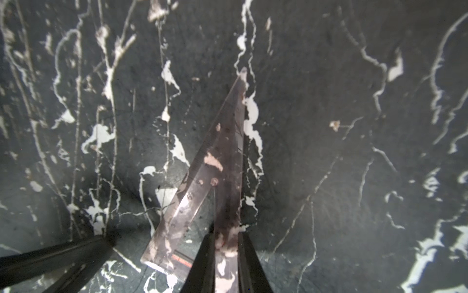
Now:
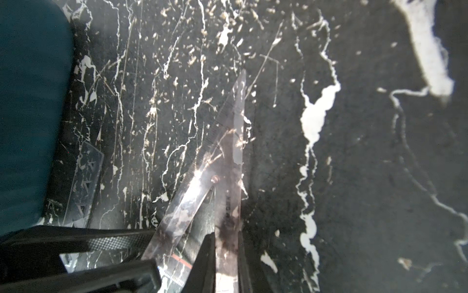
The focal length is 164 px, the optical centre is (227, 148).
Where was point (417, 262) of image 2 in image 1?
[346, 116]
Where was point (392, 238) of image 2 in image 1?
[326, 97]
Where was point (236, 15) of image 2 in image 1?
out of view
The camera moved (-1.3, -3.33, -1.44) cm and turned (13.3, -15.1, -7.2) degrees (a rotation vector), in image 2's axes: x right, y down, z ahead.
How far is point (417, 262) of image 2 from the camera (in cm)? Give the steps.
Same point in image 1: (346, 116)
Lens distortion: small, but non-square pixels can throw off triangulation
Estimated depth: about 6.5 cm
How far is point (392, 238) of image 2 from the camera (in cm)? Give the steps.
Same point in image 1: (326, 97)
Lens distortion: small, but non-square pixels can throw off triangulation
Estimated depth: about 6.7 cm
